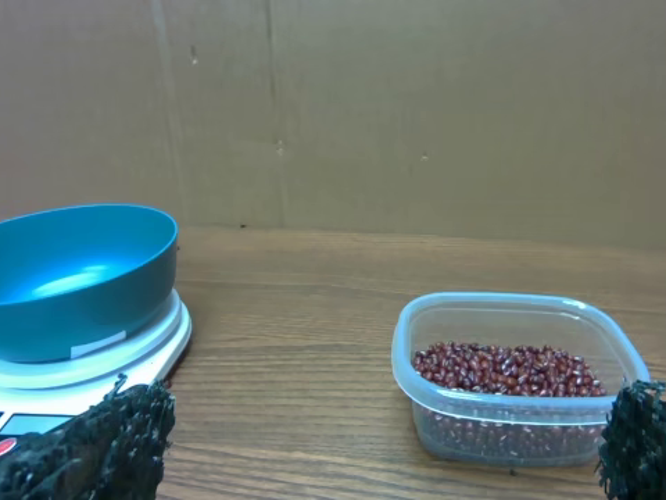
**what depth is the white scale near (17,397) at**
around 0.307 metres

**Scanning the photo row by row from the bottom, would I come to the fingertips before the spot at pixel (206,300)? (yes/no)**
yes

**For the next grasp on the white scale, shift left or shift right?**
left

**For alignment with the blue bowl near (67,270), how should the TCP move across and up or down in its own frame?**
0.297 metres left, 0.115 metres down

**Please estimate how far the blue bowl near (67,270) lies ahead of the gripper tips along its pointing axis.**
around 0.284 metres

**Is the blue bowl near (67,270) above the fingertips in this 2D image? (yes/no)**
yes

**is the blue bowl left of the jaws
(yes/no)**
yes

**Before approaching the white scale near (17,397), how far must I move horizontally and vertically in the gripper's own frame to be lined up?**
0.260 metres left, 0.150 metres down

